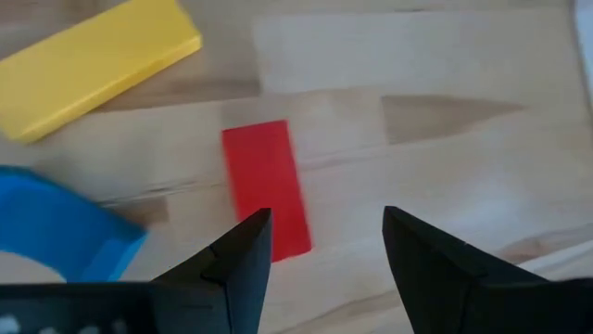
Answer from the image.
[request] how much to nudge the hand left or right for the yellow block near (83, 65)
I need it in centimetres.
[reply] From here, 10.4 centimetres to the left.
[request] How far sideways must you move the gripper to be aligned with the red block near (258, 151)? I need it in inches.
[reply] It comes to 1.2 inches to the left.
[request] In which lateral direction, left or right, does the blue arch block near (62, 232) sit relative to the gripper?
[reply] Confirmed: left.
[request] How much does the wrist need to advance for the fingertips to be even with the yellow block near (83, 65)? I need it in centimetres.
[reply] About 3.9 centimetres, forward only.
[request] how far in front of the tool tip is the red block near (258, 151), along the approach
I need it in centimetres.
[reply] 3.1 centimetres or so.
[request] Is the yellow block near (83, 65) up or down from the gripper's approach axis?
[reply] Move up.
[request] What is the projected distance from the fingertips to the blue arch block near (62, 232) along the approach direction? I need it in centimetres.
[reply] About 0.9 centimetres along the axis.
